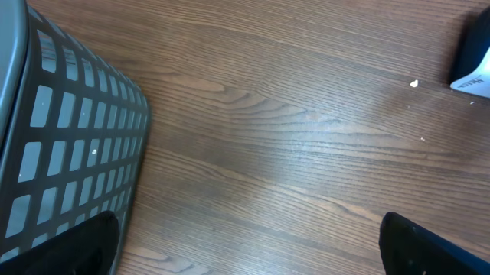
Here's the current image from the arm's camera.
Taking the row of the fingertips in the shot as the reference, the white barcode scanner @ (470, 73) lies above it.
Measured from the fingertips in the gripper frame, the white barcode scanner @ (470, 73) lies 0.296 m right, 0.006 m up and 0.259 m forward.
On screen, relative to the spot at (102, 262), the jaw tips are higher.
